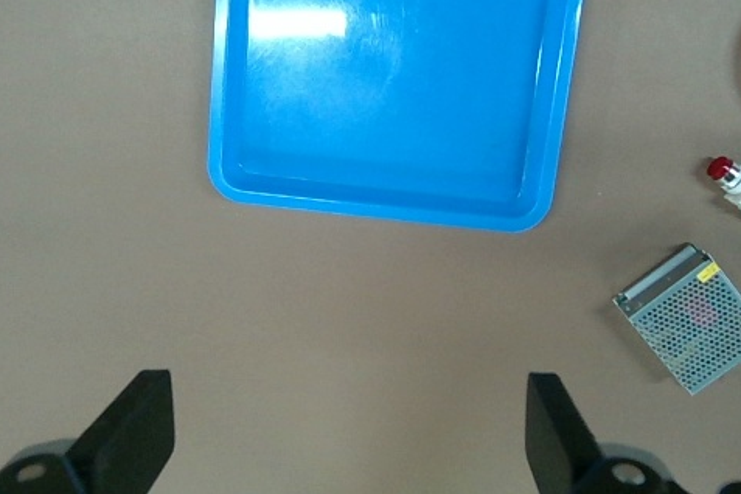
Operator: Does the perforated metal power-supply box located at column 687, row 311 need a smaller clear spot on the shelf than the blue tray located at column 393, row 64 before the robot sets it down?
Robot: yes
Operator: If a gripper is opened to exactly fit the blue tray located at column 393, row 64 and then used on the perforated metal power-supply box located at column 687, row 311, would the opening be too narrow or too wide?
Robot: too wide
